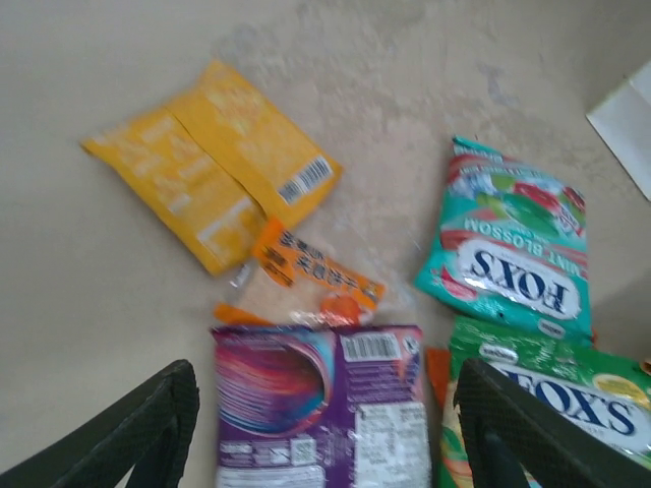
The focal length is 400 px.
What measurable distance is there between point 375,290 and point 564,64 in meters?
0.383

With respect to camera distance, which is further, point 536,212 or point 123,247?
point 536,212

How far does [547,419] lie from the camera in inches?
2.54

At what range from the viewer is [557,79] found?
0.441m

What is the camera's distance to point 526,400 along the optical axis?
71 millimetres

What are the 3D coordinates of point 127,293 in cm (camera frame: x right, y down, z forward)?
(-12.4, 3.3, 25.3)

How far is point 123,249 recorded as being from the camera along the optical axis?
26.3 cm

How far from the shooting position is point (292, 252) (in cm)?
26.3

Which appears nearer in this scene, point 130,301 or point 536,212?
point 130,301

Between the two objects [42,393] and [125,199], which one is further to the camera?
[125,199]

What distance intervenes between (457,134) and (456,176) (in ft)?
0.231

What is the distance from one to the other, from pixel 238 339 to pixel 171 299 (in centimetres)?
6.1

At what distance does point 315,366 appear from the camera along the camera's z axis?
22.4 centimetres

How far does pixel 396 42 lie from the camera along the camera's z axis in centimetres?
40.7

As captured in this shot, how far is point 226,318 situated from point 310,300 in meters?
0.054

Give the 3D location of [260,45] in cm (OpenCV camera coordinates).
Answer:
(-5.6, -18.2, 36.5)

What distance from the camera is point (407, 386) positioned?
0.770 ft

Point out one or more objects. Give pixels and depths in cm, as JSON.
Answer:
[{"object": "purple packet", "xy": [319, 406], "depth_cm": 21.5}, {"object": "tiny orange packet", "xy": [310, 276], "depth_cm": 26.2}, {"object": "yellow-orange packet", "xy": [209, 163], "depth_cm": 28.0}]
